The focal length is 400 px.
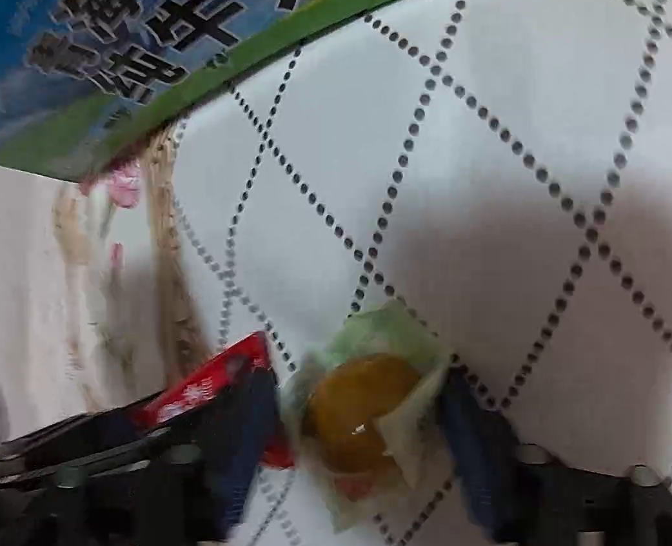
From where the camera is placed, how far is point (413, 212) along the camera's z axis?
11.6 centimetres

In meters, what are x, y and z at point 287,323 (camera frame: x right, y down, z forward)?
(-0.018, 0.019, 0.148)

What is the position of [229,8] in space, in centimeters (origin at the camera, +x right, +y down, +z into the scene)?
(-3.9, -9.5, 11.8)

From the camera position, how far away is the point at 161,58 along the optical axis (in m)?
0.139

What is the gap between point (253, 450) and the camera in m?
0.087

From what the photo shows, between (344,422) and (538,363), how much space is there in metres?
0.057

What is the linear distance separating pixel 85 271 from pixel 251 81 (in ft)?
0.735

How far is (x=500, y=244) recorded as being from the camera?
10.0 cm

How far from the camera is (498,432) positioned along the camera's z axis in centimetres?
7.7

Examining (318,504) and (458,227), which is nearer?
(458,227)

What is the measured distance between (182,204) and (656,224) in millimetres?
201

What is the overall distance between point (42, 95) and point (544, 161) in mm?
211

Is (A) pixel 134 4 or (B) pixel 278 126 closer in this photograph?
(A) pixel 134 4

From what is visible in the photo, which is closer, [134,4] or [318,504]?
[134,4]

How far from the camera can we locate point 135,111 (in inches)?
6.93

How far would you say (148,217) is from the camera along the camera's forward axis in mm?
218

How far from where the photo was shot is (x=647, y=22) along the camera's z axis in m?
0.072
